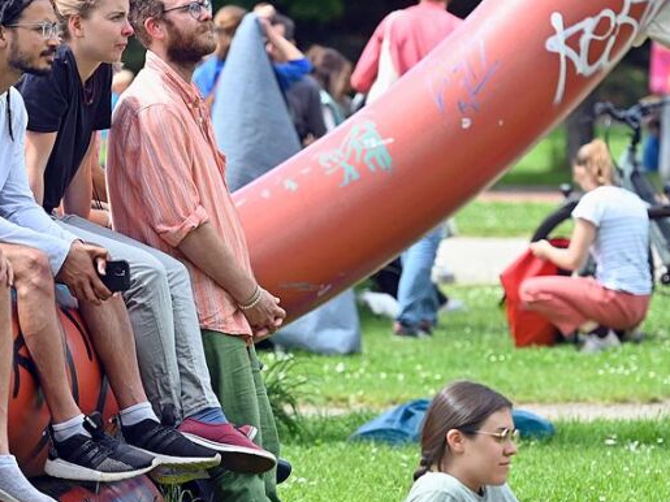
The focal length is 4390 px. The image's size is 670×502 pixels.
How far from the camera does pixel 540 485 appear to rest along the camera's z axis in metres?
17.6

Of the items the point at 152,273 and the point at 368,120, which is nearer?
the point at 152,273

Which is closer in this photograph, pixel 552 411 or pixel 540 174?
pixel 552 411

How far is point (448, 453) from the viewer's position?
1055 cm

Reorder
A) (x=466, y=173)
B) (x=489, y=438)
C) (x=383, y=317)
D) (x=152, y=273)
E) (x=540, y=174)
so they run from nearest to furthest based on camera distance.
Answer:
(x=489, y=438) < (x=152, y=273) < (x=466, y=173) < (x=383, y=317) < (x=540, y=174)

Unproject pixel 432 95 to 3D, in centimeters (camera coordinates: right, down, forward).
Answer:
(40, -64, 1797)

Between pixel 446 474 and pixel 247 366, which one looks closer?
pixel 446 474

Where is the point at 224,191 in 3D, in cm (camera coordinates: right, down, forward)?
(-36, -19, 1426)

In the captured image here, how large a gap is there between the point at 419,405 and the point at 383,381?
3314mm

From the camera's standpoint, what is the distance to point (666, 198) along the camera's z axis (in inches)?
1235

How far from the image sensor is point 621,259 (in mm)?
26344

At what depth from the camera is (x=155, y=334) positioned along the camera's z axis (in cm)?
1350

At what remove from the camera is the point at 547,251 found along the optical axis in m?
26.7

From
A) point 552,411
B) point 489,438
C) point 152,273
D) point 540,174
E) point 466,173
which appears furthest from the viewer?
point 540,174

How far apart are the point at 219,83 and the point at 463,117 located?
773 cm

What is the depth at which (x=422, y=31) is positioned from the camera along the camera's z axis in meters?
25.9

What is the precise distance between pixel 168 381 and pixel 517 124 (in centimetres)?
474

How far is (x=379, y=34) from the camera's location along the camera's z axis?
86.1 ft

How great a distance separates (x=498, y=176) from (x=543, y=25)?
900 millimetres

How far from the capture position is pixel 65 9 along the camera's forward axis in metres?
13.4

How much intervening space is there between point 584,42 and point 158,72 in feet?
14.9

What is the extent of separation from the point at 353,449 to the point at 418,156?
221cm

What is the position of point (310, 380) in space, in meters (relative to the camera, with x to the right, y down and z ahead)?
(-0.13, 0.71, 23.95)
